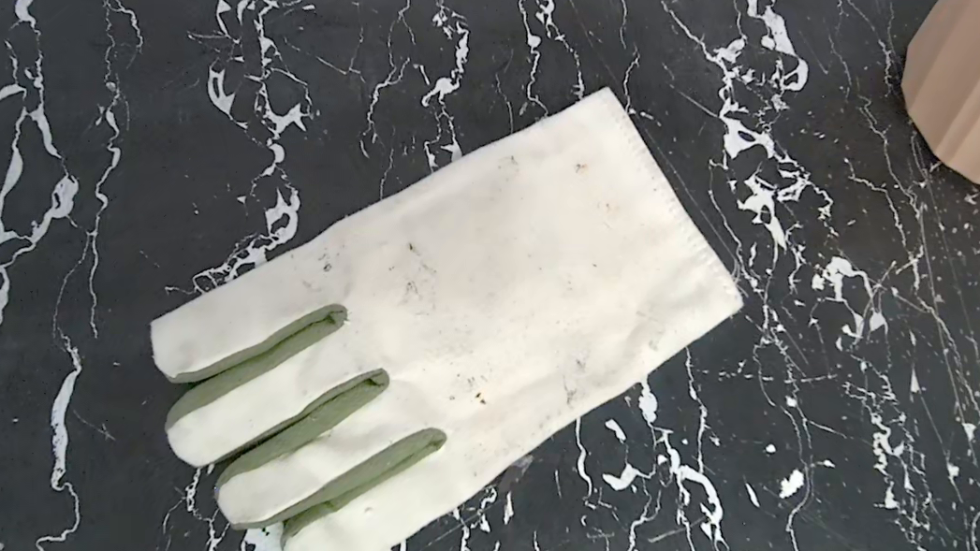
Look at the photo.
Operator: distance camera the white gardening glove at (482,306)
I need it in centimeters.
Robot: About 29.7 cm.
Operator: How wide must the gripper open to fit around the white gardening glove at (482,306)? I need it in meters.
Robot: About 0.133 m across.
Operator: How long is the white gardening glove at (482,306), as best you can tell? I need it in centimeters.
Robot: 23.7 cm.
